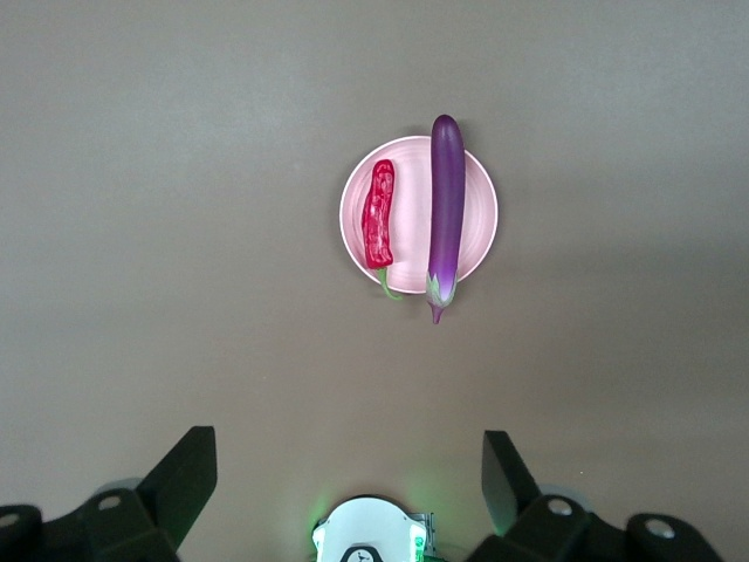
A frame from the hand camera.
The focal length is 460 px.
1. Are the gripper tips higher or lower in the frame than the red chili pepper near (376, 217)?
The gripper tips are lower in the frame.
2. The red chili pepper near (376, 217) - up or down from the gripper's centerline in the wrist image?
Up in the wrist-cam view.
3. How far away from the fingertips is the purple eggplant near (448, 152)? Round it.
About 0.41 m from the purple eggplant near (448, 152).
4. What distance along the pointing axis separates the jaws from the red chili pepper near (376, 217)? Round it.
Around 0.41 m to go.
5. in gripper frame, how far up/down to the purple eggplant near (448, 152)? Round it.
Move the gripper 0.18 m up.
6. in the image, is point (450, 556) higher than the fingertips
No.
